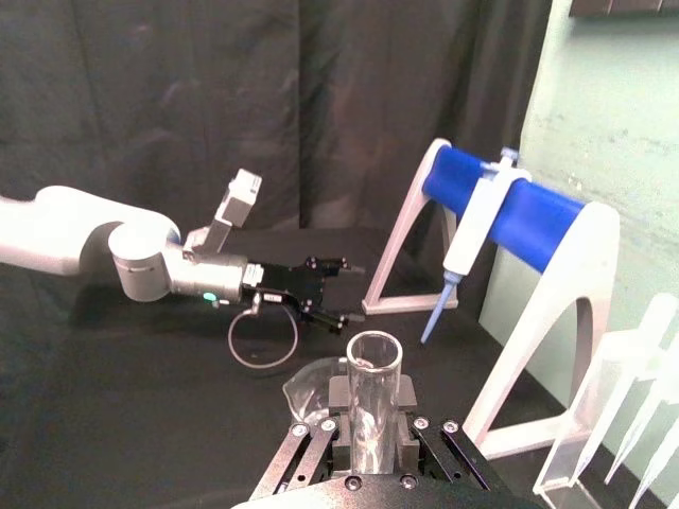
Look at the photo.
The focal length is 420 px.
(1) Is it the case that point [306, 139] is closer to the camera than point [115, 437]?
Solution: nope
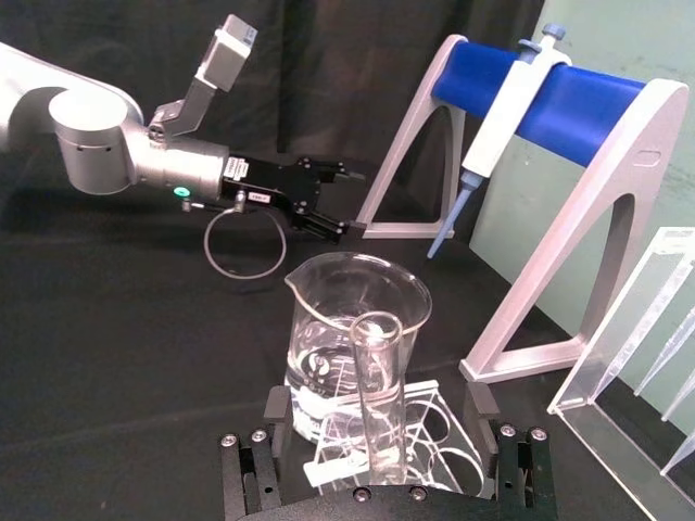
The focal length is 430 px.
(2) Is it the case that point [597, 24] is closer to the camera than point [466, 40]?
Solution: nope
